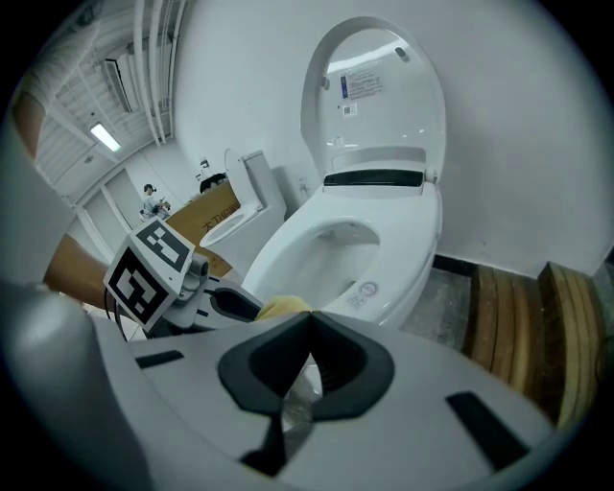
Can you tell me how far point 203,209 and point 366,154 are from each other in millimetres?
1076

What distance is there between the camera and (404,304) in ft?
0.594

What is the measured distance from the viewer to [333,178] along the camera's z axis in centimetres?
43.5

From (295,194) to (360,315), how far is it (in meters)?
0.893

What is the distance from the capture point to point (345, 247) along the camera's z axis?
1.658 feet

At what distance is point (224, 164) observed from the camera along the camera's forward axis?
141.1 centimetres

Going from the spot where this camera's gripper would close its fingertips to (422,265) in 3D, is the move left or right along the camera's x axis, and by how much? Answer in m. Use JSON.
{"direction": "right", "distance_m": 0.178}

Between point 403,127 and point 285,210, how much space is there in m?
0.808

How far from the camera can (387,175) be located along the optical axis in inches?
12.42

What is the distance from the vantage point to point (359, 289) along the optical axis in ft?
0.665

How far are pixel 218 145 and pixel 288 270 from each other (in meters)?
1.647

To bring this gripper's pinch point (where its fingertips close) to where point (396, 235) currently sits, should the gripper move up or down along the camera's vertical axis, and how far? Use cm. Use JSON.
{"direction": "up", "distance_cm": 6.5}

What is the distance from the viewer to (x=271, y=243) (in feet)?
1.255

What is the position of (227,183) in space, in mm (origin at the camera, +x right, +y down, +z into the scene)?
(-629, -452, 1004)

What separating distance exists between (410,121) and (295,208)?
0.859 meters

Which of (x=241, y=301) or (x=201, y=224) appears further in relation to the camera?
(x=201, y=224)

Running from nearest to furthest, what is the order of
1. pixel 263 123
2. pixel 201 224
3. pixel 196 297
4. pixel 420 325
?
pixel 196 297 < pixel 420 325 < pixel 263 123 < pixel 201 224

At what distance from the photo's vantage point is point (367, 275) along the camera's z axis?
21.8 centimetres

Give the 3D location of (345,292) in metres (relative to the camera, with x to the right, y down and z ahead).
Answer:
(0.056, 0.078, 0.211)

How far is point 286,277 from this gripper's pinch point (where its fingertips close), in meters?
0.307

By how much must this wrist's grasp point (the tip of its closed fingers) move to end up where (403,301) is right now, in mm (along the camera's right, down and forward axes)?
(139, 31, 68)

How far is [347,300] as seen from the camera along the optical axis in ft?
0.644

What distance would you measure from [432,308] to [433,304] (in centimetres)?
1.8

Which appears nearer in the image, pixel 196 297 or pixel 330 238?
pixel 196 297

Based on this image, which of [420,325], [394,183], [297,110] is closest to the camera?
[394,183]

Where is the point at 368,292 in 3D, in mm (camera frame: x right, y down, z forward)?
(84, 71, 190)

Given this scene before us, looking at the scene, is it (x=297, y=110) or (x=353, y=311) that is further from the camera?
(x=297, y=110)
